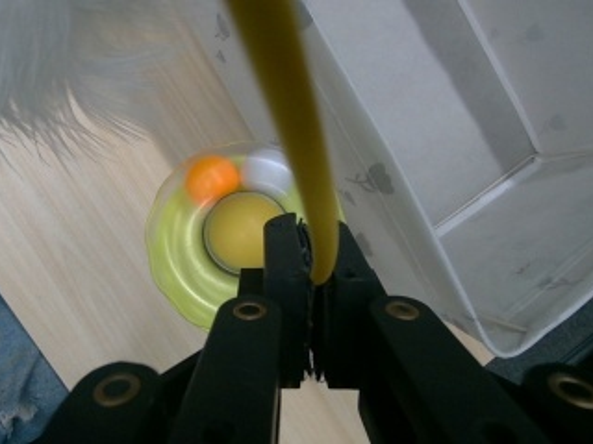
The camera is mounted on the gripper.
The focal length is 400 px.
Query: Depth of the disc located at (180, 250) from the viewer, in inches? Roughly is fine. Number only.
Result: 6
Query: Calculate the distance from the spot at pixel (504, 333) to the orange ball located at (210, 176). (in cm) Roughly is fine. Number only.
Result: 19
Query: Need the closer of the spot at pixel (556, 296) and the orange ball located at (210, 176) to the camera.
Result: orange ball located at (210, 176)
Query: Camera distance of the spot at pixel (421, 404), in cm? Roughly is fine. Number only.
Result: 5
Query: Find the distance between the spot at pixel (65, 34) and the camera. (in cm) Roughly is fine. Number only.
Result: 35
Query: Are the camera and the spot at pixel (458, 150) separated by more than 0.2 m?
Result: yes
